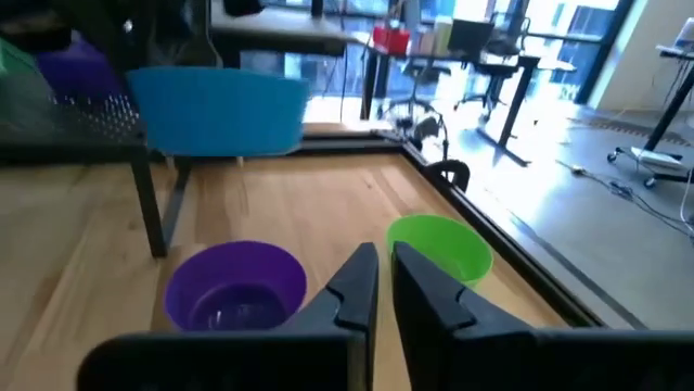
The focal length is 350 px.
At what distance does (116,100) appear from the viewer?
0.39 meters

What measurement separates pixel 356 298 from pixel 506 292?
38.8 centimetres

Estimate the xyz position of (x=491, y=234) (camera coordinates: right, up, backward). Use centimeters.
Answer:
(19.0, -5.2, -48.1)

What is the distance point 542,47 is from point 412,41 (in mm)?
2998

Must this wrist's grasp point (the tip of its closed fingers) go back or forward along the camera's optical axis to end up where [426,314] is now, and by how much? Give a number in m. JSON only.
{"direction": "back", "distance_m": 0.039}

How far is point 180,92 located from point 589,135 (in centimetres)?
462.3

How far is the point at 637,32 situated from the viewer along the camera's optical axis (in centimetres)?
430.3

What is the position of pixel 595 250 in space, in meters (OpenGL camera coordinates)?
(1.423, -0.316, -2.037)

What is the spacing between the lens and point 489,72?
2.99 meters

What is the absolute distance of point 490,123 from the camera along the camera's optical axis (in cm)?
379.1

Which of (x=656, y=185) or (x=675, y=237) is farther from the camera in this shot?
(x=656, y=185)

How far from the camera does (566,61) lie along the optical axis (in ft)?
14.91

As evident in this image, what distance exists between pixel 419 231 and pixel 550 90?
5.17 meters

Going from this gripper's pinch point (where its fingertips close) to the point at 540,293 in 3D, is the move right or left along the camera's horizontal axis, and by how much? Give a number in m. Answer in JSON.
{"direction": "right", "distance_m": 0.207}

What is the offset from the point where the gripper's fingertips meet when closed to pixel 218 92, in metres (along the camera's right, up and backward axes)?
(-0.086, 0.076, -0.086)

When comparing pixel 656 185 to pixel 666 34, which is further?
pixel 666 34

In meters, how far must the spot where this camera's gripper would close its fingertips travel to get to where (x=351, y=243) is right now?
0.34

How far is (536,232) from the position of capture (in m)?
2.12

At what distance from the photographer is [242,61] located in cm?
100.3

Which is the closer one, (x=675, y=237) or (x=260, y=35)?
(x=260, y=35)

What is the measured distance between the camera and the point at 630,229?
2289 millimetres

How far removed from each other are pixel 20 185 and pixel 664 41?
610.6 centimetres

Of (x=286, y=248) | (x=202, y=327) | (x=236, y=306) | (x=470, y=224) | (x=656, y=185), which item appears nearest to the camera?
(x=202, y=327)

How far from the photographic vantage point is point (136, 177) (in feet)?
1.04

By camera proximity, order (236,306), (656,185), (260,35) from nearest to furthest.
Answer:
(236,306), (260,35), (656,185)

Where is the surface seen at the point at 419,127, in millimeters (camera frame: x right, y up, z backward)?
(459, 476, -2436)

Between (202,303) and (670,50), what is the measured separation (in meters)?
3.84
